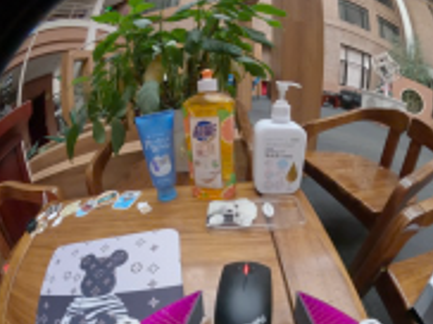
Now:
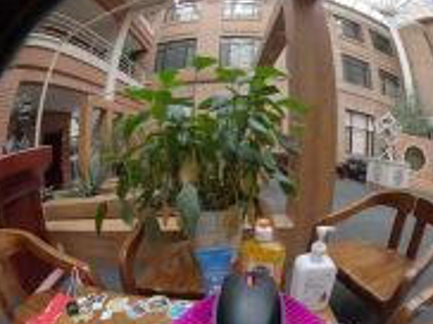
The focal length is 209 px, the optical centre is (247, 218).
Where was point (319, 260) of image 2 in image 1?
[283, 122]
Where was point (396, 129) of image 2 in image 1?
[393, 68]
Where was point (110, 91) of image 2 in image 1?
[90, 41]
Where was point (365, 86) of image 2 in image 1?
[362, 27]
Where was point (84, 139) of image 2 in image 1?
[66, 90]
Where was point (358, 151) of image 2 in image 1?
[352, 84]
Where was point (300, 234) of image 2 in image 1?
hidden
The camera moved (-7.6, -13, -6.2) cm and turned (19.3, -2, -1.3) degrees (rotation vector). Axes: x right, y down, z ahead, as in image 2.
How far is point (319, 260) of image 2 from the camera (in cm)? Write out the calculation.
In image 1: (283, 122)
Lens distortion: too large to triangulate
Depth by eye ≈ 40.0 cm
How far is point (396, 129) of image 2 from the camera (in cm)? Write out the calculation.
In image 1: (393, 68)
Lens distortion: too large to triangulate
Depth by eye ≈ 441.5 cm
